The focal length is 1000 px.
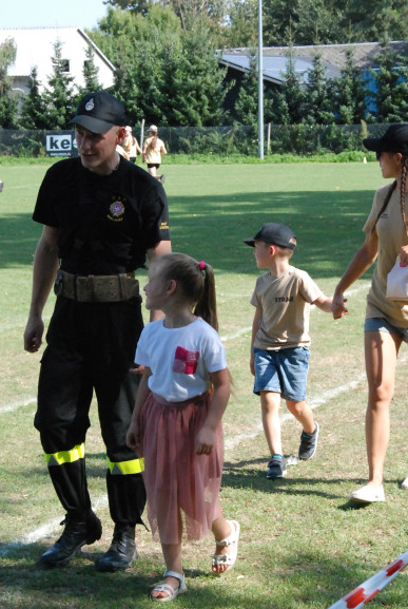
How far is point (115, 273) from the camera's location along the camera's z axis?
463 centimetres

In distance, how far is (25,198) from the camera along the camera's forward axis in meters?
26.8

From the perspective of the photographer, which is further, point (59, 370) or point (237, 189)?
point (237, 189)

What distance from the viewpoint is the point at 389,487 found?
573 centimetres

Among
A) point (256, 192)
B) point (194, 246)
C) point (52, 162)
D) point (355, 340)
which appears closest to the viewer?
point (355, 340)

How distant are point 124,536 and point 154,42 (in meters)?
58.9

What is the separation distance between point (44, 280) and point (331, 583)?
1.97m

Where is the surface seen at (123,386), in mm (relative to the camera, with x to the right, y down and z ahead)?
(-375, 385, 4682)

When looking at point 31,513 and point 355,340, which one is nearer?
point 31,513

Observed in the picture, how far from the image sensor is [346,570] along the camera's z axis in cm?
455

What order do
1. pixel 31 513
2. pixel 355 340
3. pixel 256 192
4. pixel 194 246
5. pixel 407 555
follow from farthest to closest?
pixel 256 192 → pixel 194 246 → pixel 355 340 → pixel 31 513 → pixel 407 555

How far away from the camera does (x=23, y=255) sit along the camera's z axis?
51.1 ft

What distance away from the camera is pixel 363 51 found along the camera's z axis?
231 feet

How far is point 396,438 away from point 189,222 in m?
13.4

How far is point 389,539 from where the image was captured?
4946mm

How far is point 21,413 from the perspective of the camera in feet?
24.0

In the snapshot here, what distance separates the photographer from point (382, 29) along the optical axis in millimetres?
79366

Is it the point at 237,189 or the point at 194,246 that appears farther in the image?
the point at 237,189

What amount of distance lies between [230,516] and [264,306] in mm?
1449

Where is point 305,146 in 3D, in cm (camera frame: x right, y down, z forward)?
(546, -852, 5415)

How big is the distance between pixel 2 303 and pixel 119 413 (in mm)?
7384

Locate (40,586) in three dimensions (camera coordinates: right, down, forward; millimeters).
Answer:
(-722, 1243, 4410)

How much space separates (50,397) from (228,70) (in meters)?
61.1
